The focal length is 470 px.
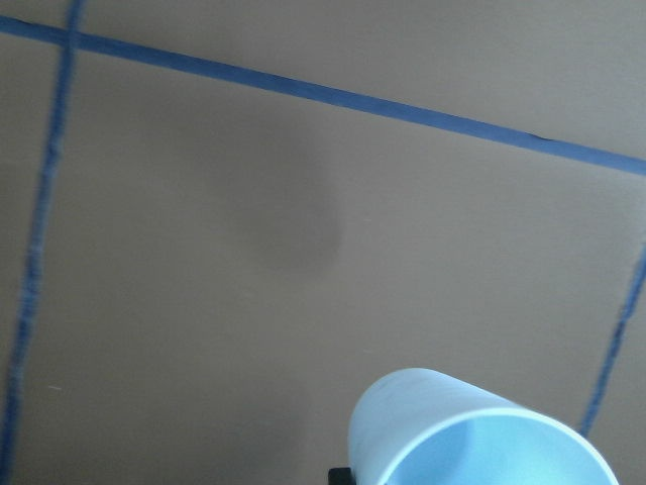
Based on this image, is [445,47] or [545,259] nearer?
[445,47]

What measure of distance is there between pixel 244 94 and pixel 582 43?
0.212 m

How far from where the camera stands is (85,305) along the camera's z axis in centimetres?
30.0

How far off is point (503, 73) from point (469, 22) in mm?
37

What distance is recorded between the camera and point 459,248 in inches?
12.11

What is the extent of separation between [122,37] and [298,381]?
240 mm

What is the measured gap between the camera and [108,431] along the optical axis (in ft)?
1.028

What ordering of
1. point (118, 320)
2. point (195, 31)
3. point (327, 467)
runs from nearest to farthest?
1. point (195, 31)
2. point (118, 320)
3. point (327, 467)

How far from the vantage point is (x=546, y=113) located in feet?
0.974

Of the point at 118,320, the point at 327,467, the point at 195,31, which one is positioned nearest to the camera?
the point at 195,31

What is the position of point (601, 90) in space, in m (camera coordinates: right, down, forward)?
(0.176, -0.098, 0.296)

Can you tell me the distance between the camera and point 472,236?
307 mm

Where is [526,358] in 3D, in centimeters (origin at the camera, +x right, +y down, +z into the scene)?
(13.9, 7.7, 32.2)

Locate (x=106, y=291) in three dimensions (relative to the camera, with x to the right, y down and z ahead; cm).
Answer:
(-13.8, 2.9, 29.9)

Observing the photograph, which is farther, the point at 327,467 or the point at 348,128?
the point at 327,467

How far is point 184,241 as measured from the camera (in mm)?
297

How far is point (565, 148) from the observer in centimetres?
30.1

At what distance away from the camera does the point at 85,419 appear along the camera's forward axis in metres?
0.311

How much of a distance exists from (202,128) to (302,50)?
0.252 ft

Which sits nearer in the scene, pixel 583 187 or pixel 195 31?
pixel 195 31

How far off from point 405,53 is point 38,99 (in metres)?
0.222

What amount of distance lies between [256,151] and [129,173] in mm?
79

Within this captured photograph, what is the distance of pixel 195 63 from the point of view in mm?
281
